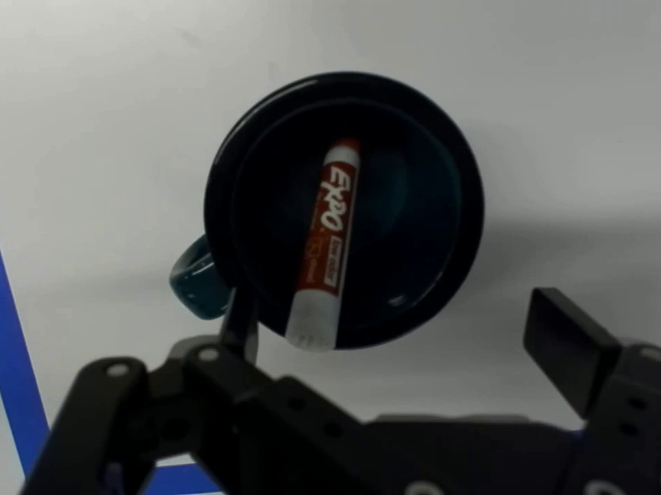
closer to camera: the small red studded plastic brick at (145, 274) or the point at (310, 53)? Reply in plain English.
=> I can't tell, because I don't see any small red studded plastic brick.
Give the pixel coordinates of a marker.
=> (328, 230)
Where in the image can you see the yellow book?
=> I can't spot any yellow book.
